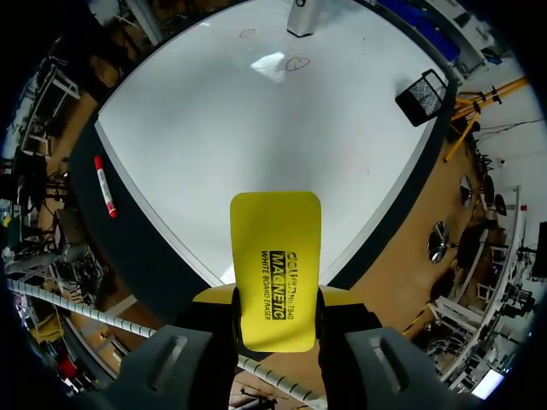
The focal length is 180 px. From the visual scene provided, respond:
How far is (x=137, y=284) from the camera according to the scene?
8.99 inches

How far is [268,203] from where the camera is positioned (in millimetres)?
90

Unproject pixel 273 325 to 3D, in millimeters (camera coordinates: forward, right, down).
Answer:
(90, -2, 69)

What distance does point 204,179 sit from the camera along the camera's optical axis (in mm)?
231

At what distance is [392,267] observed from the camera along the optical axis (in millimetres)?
262

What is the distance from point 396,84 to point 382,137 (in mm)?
162

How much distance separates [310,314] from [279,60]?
1.165 ft

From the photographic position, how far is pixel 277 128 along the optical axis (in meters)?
0.237

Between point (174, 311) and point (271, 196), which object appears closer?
point (271, 196)

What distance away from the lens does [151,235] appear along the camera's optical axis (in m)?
0.228

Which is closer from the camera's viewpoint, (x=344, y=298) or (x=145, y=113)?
(x=344, y=298)

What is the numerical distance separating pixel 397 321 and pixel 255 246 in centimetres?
39.4

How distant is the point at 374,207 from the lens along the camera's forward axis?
248 millimetres

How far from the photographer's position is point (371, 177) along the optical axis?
0.247 metres

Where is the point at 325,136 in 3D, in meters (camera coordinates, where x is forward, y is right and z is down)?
(0.242, 0.069, -0.106)

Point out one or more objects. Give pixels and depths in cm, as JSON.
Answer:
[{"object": "yellow eraser", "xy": [275, 257], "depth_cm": 9.0}]

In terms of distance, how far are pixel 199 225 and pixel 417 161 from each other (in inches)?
15.20
